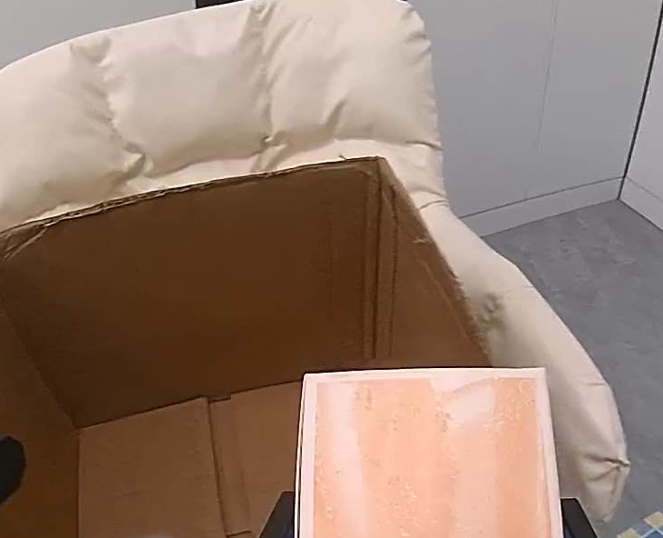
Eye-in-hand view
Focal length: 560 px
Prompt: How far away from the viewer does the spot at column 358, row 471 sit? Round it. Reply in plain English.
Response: 4 inches.

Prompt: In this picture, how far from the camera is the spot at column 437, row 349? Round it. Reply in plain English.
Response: 13 inches from the camera.

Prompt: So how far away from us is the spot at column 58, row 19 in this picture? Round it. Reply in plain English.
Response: The spot at column 58, row 19 sits about 29 inches away.

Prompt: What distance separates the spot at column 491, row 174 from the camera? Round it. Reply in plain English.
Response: The spot at column 491, row 174 sits about 51 inches away.

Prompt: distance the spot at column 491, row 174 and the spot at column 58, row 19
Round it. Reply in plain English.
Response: Close to 39 inches.

